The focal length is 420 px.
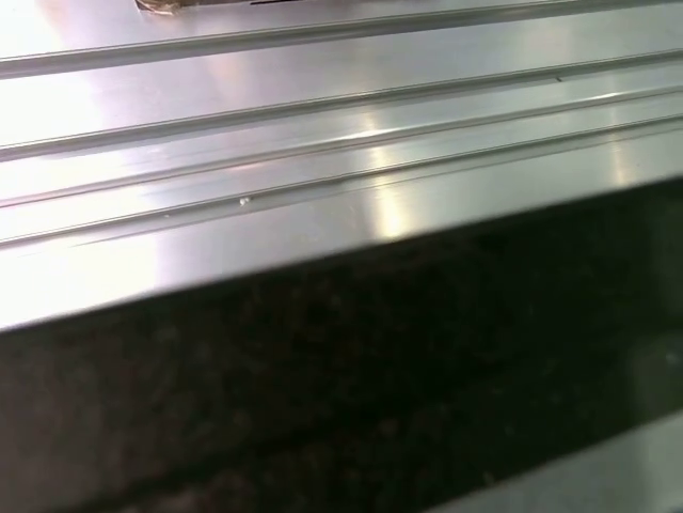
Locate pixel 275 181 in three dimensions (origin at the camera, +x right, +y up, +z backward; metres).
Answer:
(-0.031, 0.039, -0.203)

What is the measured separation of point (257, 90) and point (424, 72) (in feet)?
0.29

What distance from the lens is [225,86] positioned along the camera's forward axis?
0.660 feet

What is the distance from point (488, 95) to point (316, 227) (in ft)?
0.40

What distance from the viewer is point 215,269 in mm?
190

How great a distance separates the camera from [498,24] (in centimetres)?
23.7

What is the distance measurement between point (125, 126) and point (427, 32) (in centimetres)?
16.2

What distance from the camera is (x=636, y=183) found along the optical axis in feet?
0.78

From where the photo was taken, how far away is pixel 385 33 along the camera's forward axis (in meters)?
0.22

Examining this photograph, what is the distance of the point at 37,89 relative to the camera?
184 mm

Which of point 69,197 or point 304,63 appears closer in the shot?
point 69,197

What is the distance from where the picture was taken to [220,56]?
202 mm

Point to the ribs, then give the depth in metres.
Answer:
(320, 161), 0.209 metres

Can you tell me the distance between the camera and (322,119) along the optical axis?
0.21 metres

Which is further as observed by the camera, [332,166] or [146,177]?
[332,166]

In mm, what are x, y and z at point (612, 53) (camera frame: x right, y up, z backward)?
(162, 125, -250)

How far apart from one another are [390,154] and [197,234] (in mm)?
103
